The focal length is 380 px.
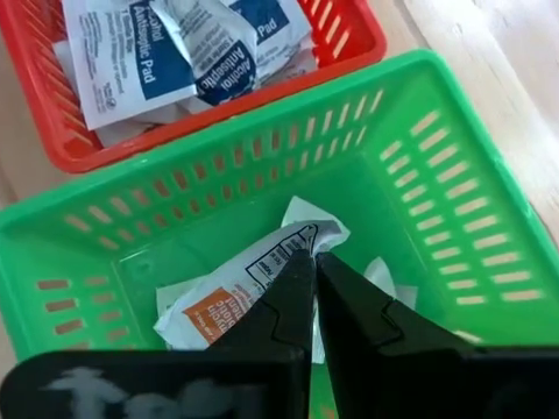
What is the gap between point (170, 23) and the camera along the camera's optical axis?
0.123 meters

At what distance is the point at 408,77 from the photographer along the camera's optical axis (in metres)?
0.133

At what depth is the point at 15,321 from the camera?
3.91 inches

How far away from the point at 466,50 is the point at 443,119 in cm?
9.4

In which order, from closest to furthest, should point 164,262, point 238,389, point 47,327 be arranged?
point 238,389 → point 47,327 → point 164,262

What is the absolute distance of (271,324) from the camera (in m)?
0.065

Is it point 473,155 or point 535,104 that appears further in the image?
point 535,104

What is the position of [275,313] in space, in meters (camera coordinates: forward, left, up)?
(0.069, 0.001, -0.019)

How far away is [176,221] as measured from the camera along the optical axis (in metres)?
0.155

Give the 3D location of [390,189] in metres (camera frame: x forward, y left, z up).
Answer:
(0.173, -0.051, 0.009)

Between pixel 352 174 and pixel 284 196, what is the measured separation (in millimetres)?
33

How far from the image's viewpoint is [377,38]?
0.423ft

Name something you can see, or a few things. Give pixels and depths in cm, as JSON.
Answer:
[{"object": "packet", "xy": [231, 305], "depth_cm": 13.2}, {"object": "green bin", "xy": [474, 234], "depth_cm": 14.1}]

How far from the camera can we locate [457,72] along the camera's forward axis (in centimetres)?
19.7

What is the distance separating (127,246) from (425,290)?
128mm

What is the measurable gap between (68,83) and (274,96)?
0.247 feet

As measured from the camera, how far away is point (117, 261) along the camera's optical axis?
0.508ft

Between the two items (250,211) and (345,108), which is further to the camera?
(250,211)
